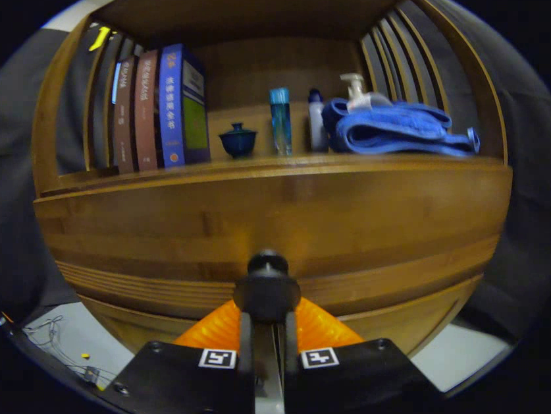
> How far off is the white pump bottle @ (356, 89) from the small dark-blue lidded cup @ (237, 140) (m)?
0.266 meters
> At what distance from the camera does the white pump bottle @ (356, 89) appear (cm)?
35.0 centimeters
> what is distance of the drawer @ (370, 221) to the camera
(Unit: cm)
14.0 centimeters
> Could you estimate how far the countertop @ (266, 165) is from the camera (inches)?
5.4 inches
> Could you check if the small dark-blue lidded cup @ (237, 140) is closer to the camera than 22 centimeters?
no
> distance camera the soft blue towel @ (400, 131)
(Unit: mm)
178 millimeters
